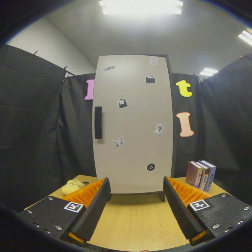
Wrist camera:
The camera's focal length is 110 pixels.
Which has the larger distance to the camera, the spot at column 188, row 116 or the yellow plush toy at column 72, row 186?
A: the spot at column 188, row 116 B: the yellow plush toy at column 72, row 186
A: the spot at column 188, row 116
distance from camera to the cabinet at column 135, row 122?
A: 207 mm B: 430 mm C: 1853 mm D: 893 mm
B: 430 mm
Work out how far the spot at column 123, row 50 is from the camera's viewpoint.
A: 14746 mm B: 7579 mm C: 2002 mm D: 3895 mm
C: 2002 mm
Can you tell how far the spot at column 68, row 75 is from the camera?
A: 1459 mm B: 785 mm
A: 1459 mm
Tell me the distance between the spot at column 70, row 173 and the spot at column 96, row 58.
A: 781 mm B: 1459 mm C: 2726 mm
C: 2726 mm
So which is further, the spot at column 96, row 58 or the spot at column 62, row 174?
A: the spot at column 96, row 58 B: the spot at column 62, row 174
A: the spot at column 96, row 58
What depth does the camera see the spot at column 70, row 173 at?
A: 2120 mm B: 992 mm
B: 992 mm
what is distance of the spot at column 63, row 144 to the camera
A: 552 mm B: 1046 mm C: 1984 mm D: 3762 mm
B: 1046 mm
